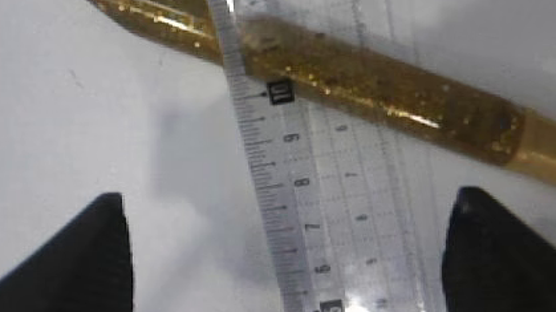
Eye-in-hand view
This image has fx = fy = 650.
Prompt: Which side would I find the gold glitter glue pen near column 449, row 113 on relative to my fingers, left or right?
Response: right

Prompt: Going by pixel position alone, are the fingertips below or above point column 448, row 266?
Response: above

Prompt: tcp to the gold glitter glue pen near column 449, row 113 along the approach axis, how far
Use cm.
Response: 1.6

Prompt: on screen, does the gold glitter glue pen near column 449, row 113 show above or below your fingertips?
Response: above

